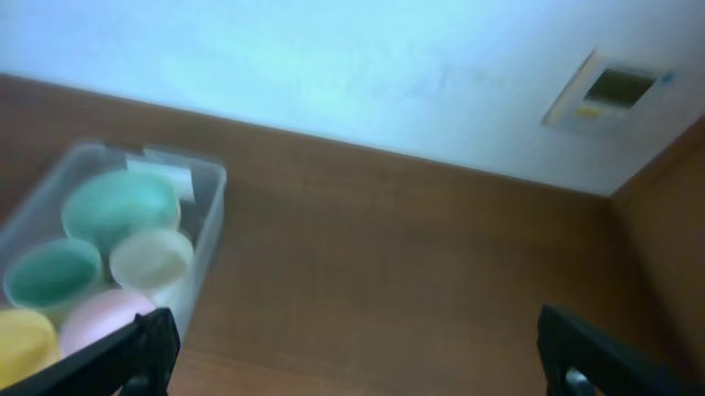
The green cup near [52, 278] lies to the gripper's left.
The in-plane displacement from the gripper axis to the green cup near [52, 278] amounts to 0.31 metres left and 0.16 metres down.
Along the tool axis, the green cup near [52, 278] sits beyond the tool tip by 0.23 metres.
